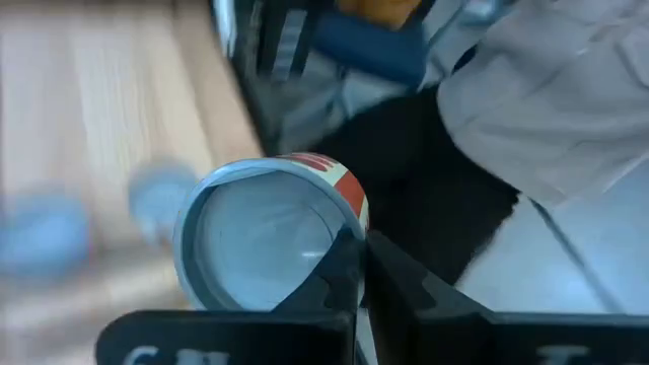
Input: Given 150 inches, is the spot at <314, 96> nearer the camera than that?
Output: Yes.
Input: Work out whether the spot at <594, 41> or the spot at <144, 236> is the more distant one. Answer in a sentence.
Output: Between the spot at <594, 41> and the spot at <144, 236>, the more distant from the lens is the spot at <594, 41>.
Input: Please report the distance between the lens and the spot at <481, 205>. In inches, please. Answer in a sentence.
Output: The spot at <481, 205> appears at a camera distance of 27.6 inches.
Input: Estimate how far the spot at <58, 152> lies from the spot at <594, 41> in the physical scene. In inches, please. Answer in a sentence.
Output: A straight line from the spot at <594, 41> to the spot at <58, 152> would be 30.1 inches long.
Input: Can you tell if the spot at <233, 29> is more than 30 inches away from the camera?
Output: No.
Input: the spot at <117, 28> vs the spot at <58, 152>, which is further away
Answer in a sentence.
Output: Comparing the spot at <117, 28> with the spot at <58, 152>, the object at greater depth is the spot at <117, 28>.
